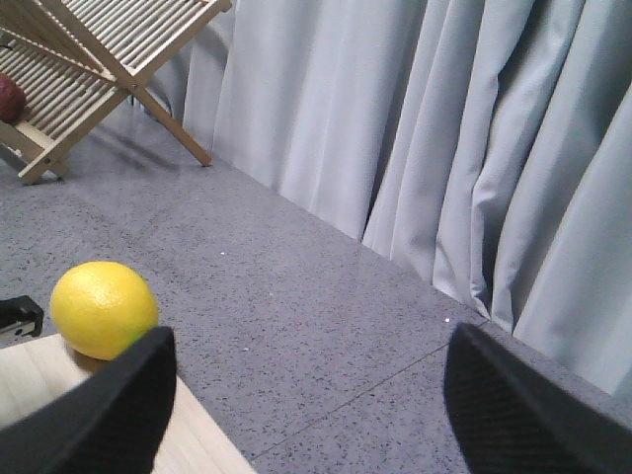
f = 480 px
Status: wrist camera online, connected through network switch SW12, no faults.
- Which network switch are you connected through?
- I'm connected through network switch SW12.
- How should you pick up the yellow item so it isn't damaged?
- Close the gripper gently around its middle and stop squeezing once it is held, since it could roll or bruise.
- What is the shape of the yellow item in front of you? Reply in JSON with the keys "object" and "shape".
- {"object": "yellow item", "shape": "rounded oval"}
- The slatted wooden rack near (90, 59) or the spot at (100, 319): which one is nearer the camera?
- the spot at (100, 319)
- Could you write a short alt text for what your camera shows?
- A yellow fruit rests by a pale wooden board on a speckled grey surface, with a slatted rack and light curtains behind.
- How much distance lies between the spot at (271, 134) and the spot at (561, 257), point to point?
- 47.4 centimetres
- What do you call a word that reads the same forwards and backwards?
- A palindrome
